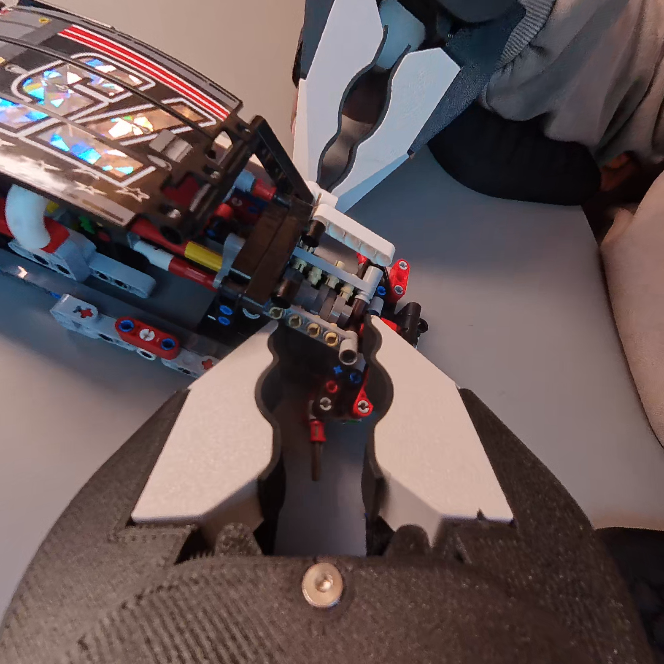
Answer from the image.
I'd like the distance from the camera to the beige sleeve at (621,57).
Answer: 10.5 in, roughly.
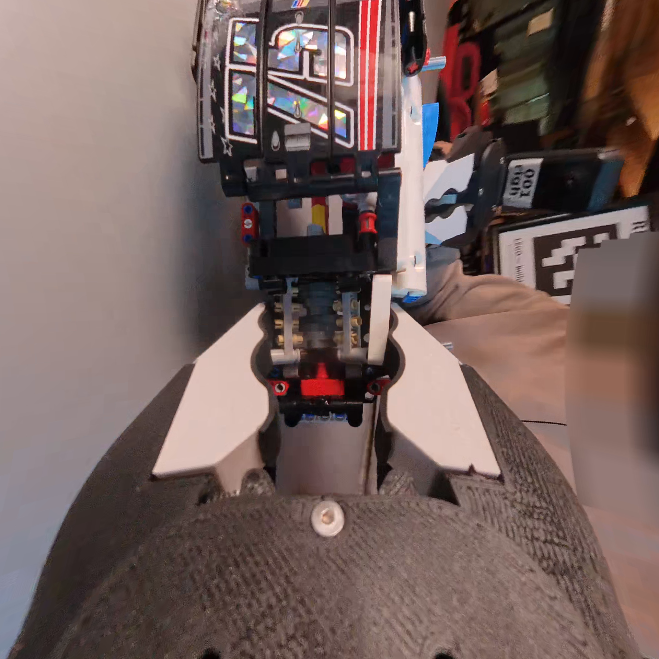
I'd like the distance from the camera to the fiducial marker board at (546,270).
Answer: 26.0 in, roughly.
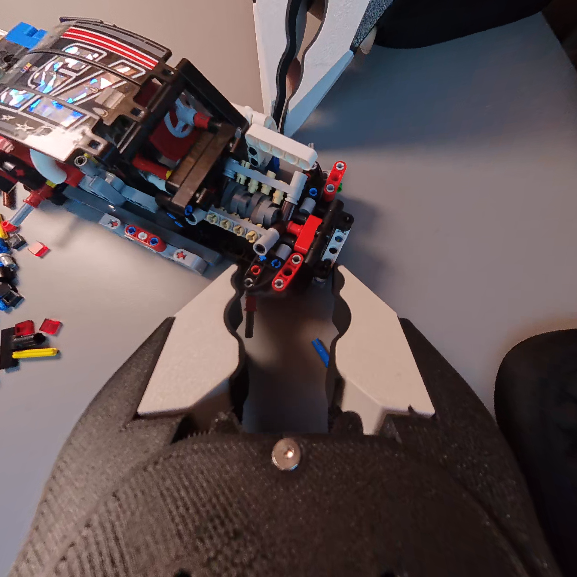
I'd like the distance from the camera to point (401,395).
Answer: 2.6 in, roughly.
